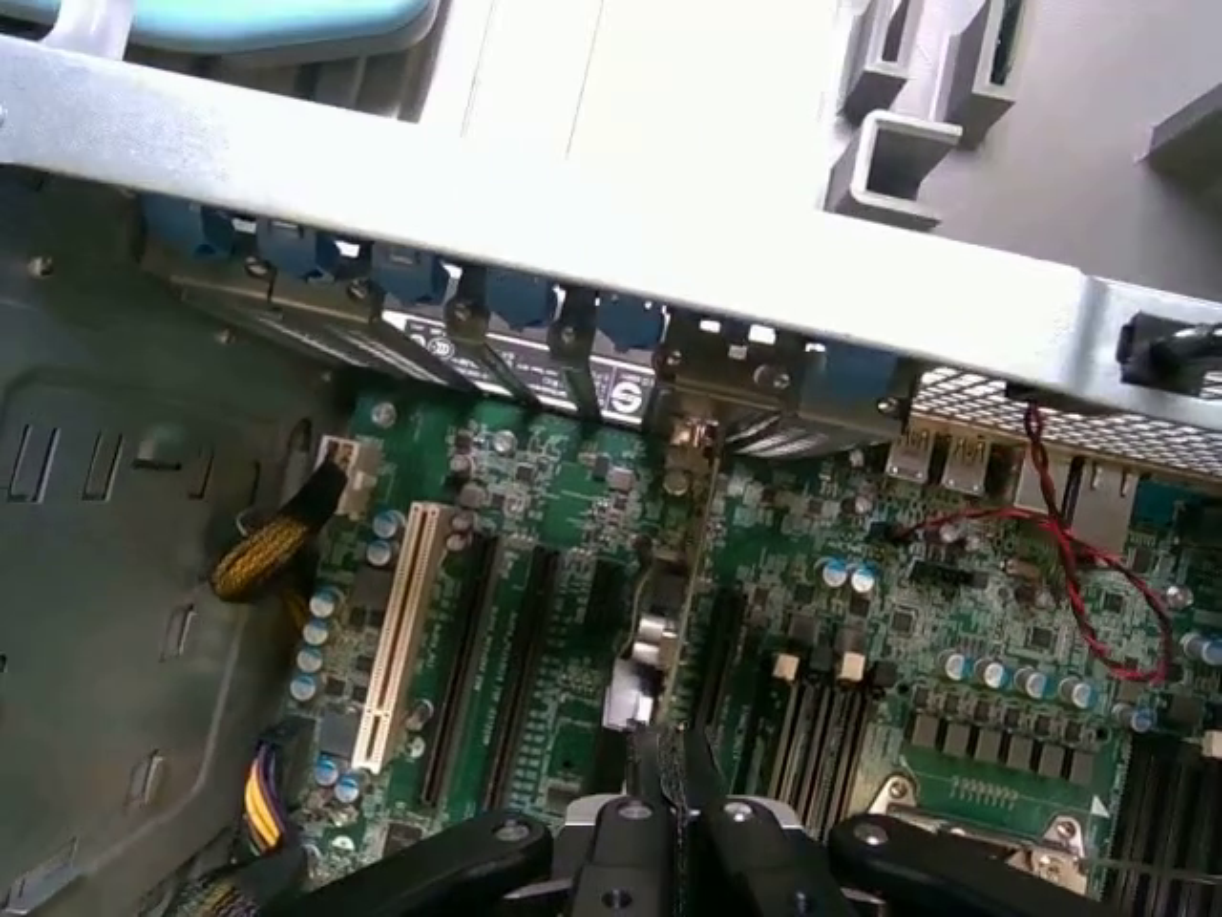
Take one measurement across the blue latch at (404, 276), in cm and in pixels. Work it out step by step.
Real span ≈ 1.3 cm
Opposite edges: (372, 270), (447, 285)
Apparent span = sqrt((447 - 372)^2 + (285 - 270)^2) = 76 px
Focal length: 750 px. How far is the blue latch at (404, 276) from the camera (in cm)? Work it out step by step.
Distance = focal length * real span / apparent span = 750 * 1.3 / 76 = 12.8 cm
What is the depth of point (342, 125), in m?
0.101
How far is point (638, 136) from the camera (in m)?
0.266
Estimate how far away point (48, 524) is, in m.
0.139
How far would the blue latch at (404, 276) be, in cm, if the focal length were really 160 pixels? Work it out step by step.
Distance = focal length * real span / apparent span = 160 * 1.3 / 76 = 2.7 cm
